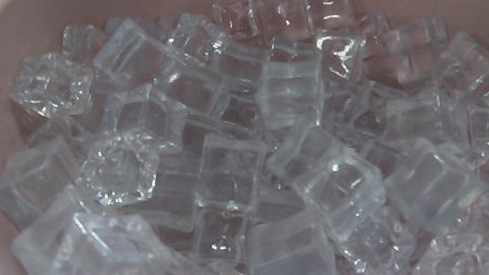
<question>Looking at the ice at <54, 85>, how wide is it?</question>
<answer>Approximately 1.0 in</answer>
